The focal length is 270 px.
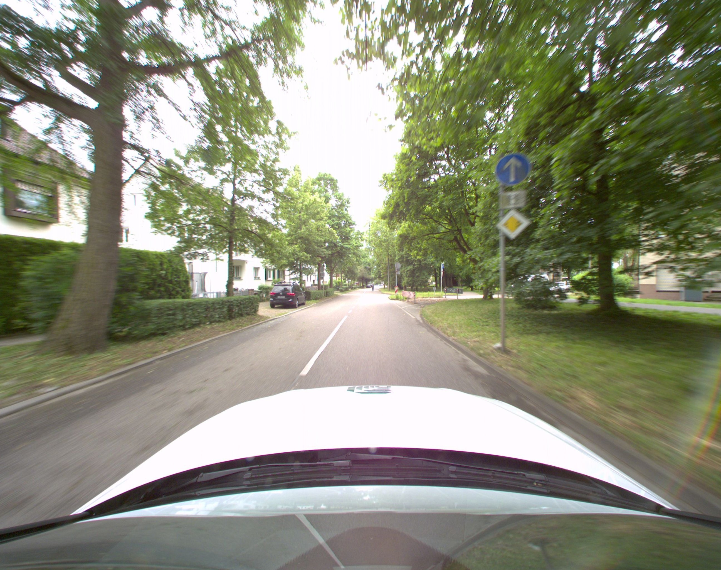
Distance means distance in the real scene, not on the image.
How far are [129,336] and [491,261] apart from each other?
951 cm

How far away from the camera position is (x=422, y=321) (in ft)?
35.7

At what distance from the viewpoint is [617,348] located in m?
4.89

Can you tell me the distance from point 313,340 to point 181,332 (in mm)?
3750

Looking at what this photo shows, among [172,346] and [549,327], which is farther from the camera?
[549,327]

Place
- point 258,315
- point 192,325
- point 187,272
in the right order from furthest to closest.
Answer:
1. point 187,272
2. point 258,315
3. point 192,325

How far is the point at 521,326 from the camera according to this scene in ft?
24.1

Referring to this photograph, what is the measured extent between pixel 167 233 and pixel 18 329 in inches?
188

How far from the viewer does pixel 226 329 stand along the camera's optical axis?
8912mm

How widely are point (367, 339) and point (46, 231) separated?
15805 millimetres

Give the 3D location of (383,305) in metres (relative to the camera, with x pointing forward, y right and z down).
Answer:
(20.05, 1.35, 1.59)

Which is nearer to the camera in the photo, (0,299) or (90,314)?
(90,314)

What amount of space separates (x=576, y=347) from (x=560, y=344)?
40cm

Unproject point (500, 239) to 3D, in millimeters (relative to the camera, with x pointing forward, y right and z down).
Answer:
(8432, 4229, -1348)

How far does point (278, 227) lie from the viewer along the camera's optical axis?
12.9 m

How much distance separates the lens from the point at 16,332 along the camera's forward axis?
24.7 ft

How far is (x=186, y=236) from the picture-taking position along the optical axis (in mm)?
10140

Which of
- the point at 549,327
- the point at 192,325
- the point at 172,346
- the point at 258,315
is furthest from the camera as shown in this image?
the point at 258,315

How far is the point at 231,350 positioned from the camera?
254 inches

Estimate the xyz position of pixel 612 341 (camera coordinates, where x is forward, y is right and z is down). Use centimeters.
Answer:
(552, 505, 117)

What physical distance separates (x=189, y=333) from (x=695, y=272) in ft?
34.6

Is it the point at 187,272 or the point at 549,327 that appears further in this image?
the point at 187,272

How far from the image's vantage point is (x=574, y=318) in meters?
8.15
